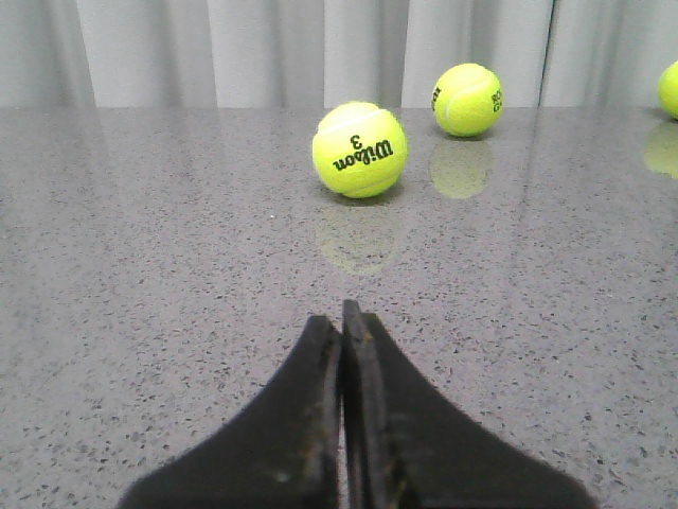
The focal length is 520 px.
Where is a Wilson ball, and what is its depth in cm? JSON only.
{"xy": [360, 150], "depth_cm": 35.7}
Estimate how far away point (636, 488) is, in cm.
16.9
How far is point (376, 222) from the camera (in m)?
0.356
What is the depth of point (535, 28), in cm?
59.3
